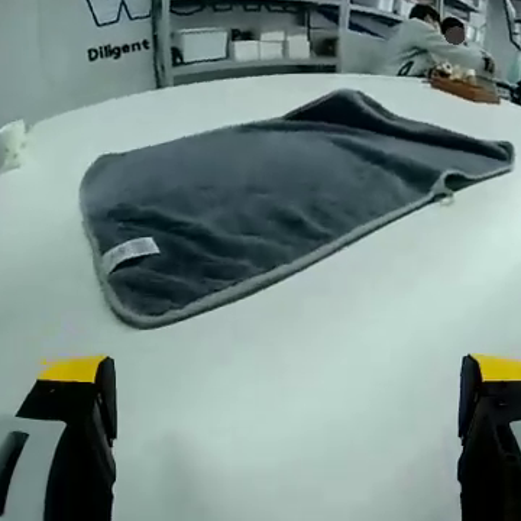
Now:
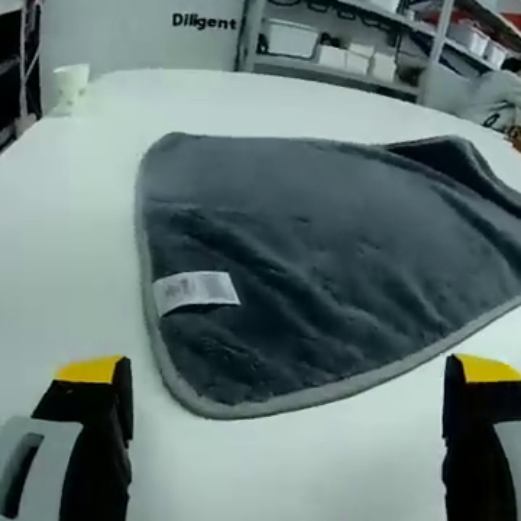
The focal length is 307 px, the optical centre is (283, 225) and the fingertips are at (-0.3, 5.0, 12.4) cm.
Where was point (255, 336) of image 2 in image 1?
[172, 269]
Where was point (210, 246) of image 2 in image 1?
[137, 224]
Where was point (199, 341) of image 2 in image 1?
[134, 280]
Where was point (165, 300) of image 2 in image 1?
[110, 263]
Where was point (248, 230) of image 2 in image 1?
[164, 206]
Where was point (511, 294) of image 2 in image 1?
[404, 202]
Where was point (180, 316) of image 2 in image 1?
[121, 270]
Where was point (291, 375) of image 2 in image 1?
[198, 287]
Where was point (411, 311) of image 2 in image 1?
[296, 229]
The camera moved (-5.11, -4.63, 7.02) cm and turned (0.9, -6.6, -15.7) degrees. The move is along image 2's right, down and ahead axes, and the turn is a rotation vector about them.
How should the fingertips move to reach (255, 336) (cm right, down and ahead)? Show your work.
In image 1: (172, 269)
Lens distortion: small
Without the rotation = (172, 269) rotated by (-0.9, 6.6, 15.7) degrees = (202, 246)
Parallax in y = 246 − 336 = -90 px
Pixels from centre = 246 − 225 = 21 px
Depth = (focal length × move down − pixels from centre × move ahead) / parallax = (307 × (-4.63) − 21 × 7.02) / (-90) = (-1421.41 − 147.42) / (-90) = -1568.83 / (-90) = 17.4 cm
Right of the camera ≈ -1.7 cm
Down from the camera ≈ 6.6 cm
Offset = (right, down, depth) − fingertips = (-1.7, 6.6, 17.4) − (-0.3, 5.0, 12.4) = (-1.4, 1.6, 5.0) cm
Between the fingers? no
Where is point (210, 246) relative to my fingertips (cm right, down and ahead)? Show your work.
In image 1: (137, 224)
Lens distortion: too large to triangulate
Estimated depth ≈ 21.8 cm
Right of the camera = (x − centre x) × depth / focal length = (210 − 283) × 21.8 / 307 = -5.2 cm
Down from the camera = (y − centre y) × depth / focal length = (246 − 225) × 21.8 / 307 = 1.5 cm
Offset = (right, down, depth) − fingertips = (-5.2, 1.5, 21.8) − (-0.3, 5.0, 12.4) = (-4.9, -3.5, 9.4) cm
Between the fingers? no
